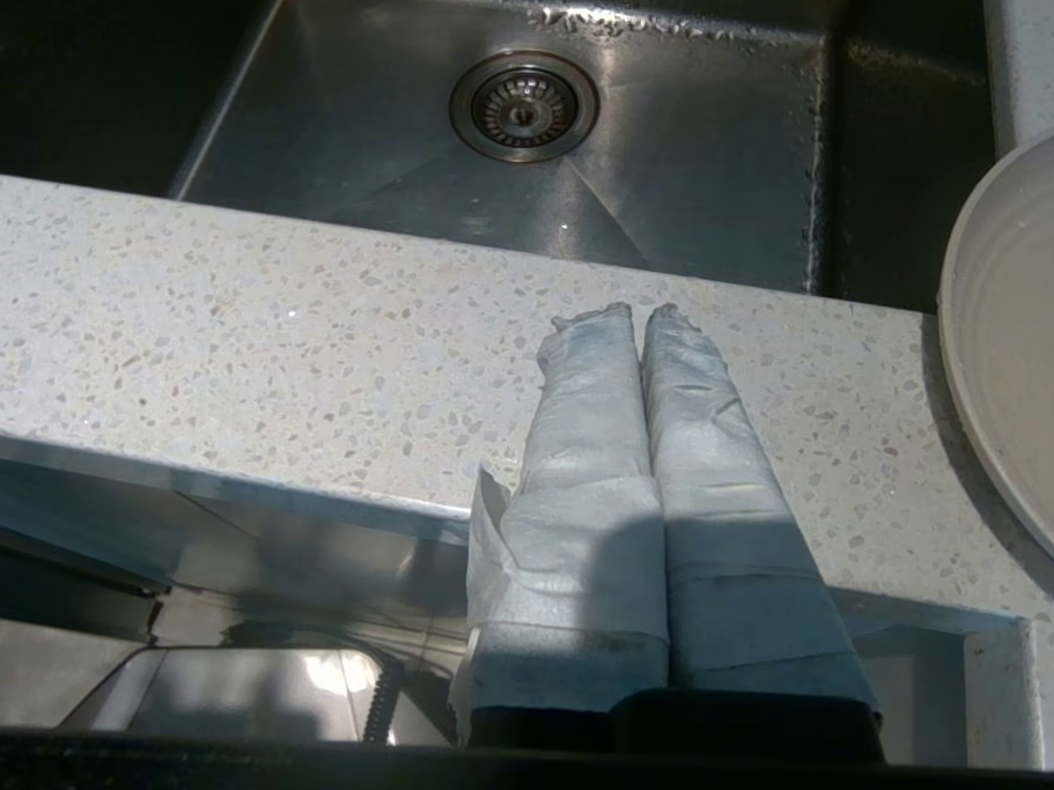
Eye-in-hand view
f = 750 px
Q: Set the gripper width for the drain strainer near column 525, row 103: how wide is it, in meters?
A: That'd be about 0.12 meters.
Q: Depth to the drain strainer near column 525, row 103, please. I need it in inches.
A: About 24 inches from the camera.
